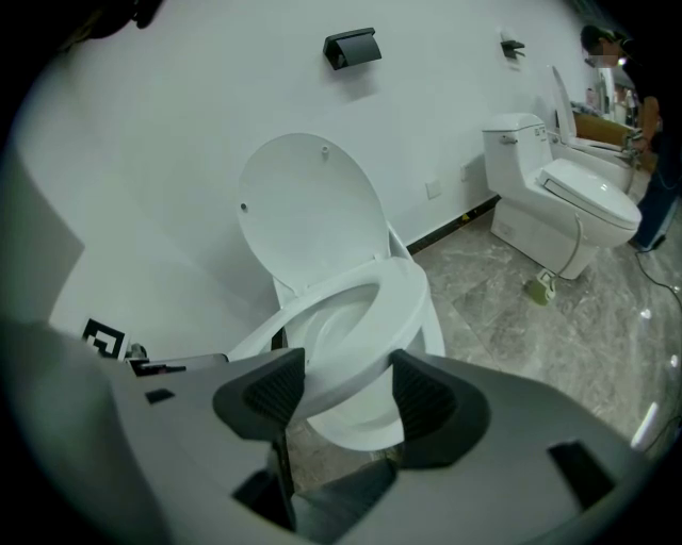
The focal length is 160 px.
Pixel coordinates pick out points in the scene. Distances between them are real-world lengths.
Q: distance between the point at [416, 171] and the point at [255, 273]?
0.970 m.

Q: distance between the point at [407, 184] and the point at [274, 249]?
0.668 m.

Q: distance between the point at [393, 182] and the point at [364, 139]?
0.231 m.

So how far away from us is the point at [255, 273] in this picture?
0.806 m.

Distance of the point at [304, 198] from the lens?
0.368 m.

